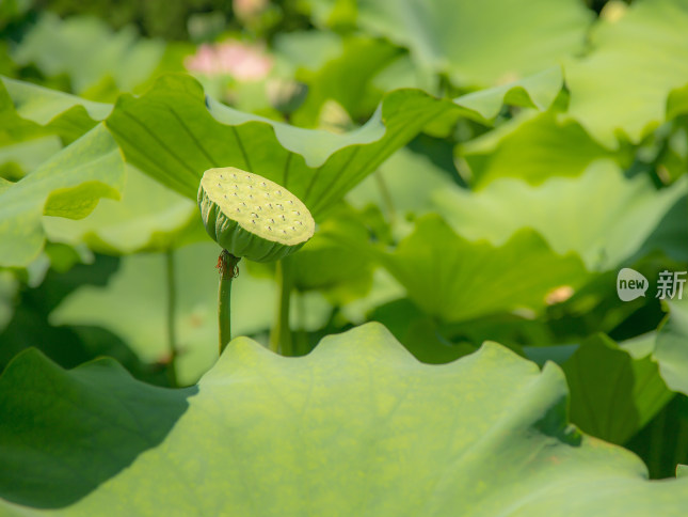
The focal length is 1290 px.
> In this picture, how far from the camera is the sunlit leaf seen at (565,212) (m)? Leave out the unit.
1.80
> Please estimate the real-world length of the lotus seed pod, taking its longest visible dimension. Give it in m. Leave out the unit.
0.10
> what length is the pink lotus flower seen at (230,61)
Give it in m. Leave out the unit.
0.17
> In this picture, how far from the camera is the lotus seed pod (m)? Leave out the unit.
1.10
